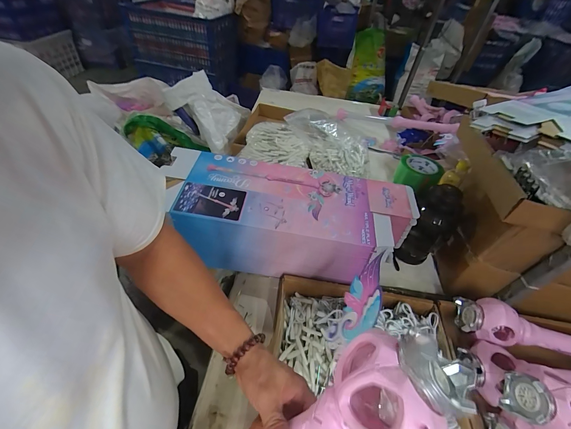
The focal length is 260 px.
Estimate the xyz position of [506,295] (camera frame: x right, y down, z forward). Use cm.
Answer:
(48.5, 17.7, 58.0)

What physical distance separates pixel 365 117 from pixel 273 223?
2.989 feet

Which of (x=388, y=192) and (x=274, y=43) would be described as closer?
(x=388, y=192)

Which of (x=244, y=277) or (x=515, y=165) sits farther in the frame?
(x=244, y=277)

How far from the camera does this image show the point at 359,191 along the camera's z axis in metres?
0.63

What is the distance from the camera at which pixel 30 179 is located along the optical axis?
168mm

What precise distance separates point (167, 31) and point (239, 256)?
8.055ft

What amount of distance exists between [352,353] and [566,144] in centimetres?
48.6

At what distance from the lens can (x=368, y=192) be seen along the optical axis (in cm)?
62.8

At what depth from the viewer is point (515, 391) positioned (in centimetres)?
42.5

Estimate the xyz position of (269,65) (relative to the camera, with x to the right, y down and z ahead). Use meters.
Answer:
(-0.152, -1.418, 2.525)

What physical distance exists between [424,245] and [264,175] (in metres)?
0.44

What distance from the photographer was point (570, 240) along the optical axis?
43.8 cm

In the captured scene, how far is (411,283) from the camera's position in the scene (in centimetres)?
68.6

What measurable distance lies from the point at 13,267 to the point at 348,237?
0.48 m

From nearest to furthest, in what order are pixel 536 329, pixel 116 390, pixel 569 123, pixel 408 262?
pixel 116 390
pixel 569 123
pixel 536 329
pixel 408 262

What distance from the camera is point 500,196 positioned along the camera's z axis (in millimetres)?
523

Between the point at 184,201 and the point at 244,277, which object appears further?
the point at 244,277

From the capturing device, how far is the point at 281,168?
0.65 m

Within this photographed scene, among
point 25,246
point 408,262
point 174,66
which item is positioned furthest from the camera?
point 174,66

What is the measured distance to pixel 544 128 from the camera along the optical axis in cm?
45.8

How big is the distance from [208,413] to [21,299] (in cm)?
40.7

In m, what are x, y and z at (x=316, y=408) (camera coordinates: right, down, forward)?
(0.030, 0.185, 0.253)
